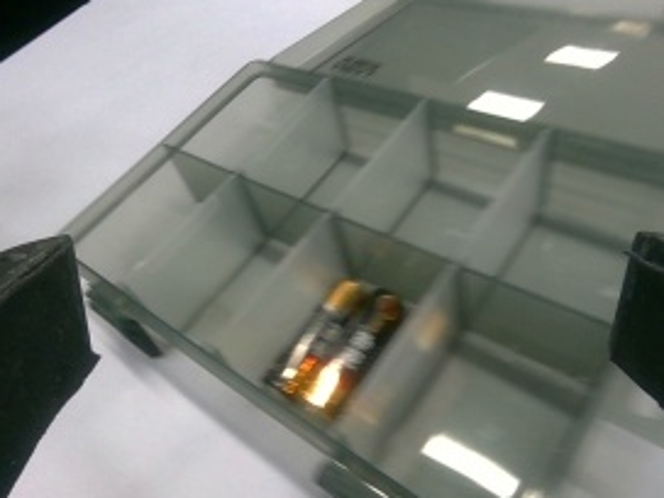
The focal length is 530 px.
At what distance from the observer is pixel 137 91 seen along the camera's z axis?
0.35 m

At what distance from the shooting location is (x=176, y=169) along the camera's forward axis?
24.1 centimetres

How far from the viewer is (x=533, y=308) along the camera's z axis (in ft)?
0.50

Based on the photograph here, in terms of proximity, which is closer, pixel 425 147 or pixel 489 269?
pixel 489 269

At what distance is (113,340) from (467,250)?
0.15 m

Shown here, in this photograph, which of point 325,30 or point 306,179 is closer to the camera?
point 306,179

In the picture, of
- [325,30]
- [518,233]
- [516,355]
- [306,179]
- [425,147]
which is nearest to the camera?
[516,355]

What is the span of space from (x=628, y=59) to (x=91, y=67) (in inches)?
13.86

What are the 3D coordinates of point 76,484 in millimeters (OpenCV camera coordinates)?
(-93, 86, 186)

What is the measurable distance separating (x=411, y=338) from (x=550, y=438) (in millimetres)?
55

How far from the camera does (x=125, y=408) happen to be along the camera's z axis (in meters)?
0.20

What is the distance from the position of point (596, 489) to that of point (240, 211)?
0.511 ft

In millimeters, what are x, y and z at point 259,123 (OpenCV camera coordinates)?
(-37, -63, 268)

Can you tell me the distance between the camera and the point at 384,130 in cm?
24.8

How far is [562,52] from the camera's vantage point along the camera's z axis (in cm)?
27.1

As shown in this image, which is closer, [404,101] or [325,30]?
[404,101]

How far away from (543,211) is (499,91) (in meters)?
0.08

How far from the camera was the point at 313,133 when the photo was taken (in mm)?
238

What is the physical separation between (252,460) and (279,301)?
55 millimetres

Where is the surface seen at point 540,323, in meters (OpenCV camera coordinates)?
(0.061, 0.022, 0.157)

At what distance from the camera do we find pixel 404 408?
17.1 centimetres

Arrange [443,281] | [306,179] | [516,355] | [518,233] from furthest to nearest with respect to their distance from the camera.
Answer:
[306,179], [518,233], [516,355], [443,281]

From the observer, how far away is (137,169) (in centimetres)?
23.1
